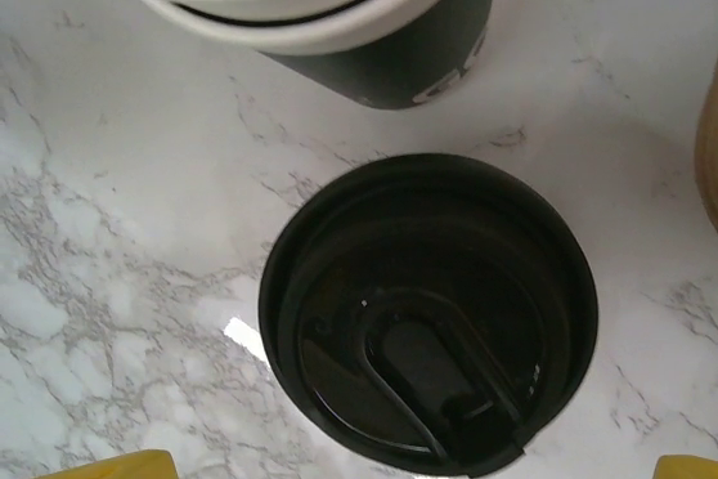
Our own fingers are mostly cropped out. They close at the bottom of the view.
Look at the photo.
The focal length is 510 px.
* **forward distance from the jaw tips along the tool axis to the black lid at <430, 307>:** 3 centimeters
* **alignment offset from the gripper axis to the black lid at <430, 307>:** right 0 centimeters, up 2 centimeters
